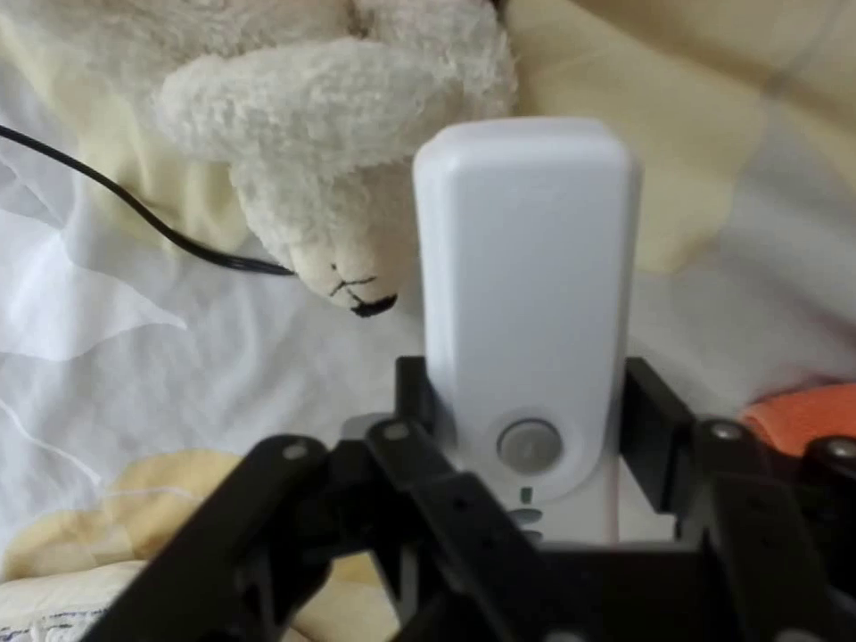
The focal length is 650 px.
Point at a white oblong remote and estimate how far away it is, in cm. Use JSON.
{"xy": [528, 268], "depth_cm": 13.0}
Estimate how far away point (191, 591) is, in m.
0.085
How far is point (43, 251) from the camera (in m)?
0.308
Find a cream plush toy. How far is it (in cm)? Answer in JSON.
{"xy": [327, 117], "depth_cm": 15.3}
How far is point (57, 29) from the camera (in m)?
0.157
